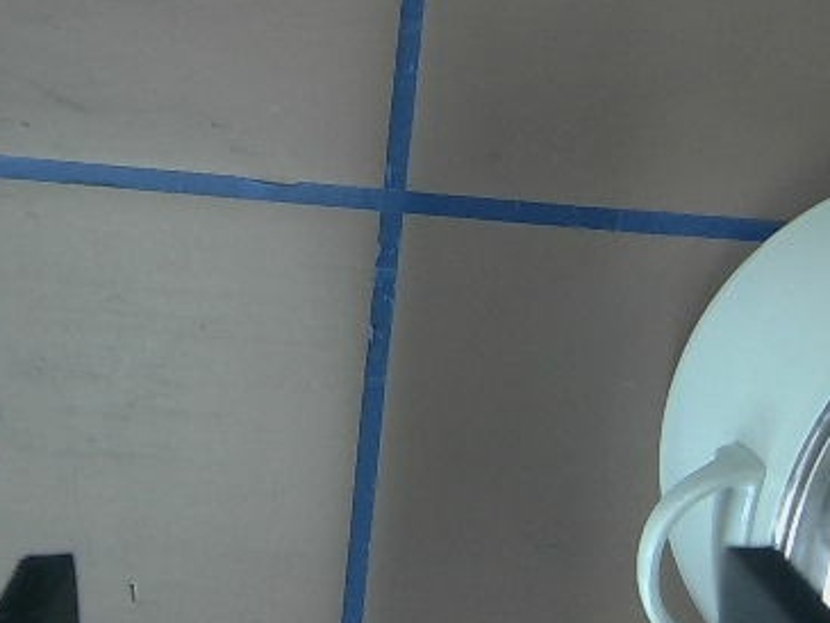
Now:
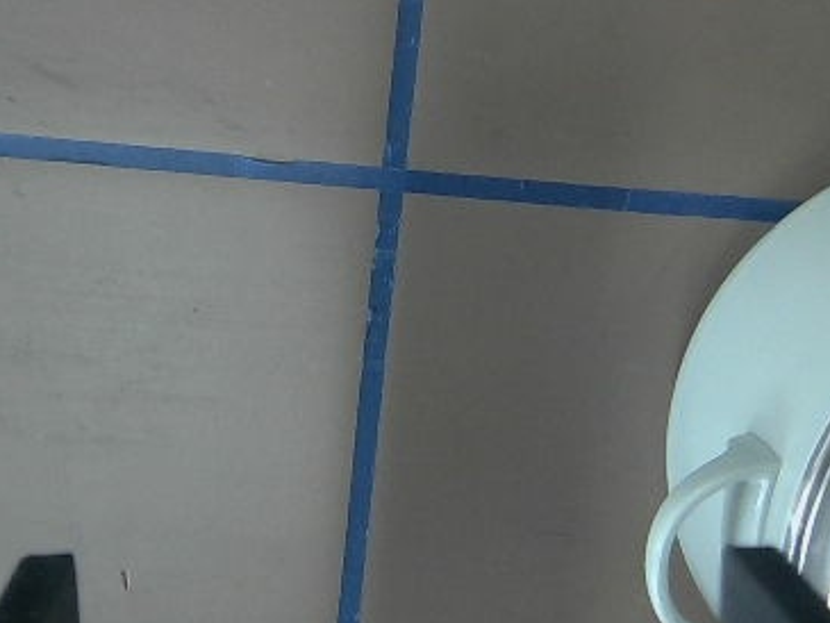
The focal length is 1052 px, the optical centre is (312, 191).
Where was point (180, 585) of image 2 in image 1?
[187, 597]
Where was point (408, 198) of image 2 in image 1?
[407, 219]
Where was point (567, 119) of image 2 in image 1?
[560, 142]
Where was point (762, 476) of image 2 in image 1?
[748, 483]
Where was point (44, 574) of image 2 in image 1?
on the gripper
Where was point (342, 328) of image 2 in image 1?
[344, 345]
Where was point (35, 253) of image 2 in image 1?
[47, 272]
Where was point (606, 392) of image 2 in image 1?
[600, 406]
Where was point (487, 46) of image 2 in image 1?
[483, 72]
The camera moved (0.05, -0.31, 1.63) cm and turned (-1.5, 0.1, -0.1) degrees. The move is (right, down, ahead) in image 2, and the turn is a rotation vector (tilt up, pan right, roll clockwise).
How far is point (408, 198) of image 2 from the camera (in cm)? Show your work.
Same point in image 1: (407, 219)
Lens distortion: small
Corrected for the turn = (407, 219) rotated by (1.5, -0.1, 0.1) degrees = (405, 192)
Shift in y = 192 - 198 = -6 px, too small to triangulate
Depth ≈ 44.2 cm
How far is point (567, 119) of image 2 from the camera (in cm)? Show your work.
Same point in image 1: (560, 142)
Lens distortion: small
Corrected for the turn = (560, 142) rotated by (1.5, -0.1, 0.1) degrees = (559, 115)
Shift in x = 559 - 567 = -8 px, too small to triangulate
Depth ≈ 43.4 cm
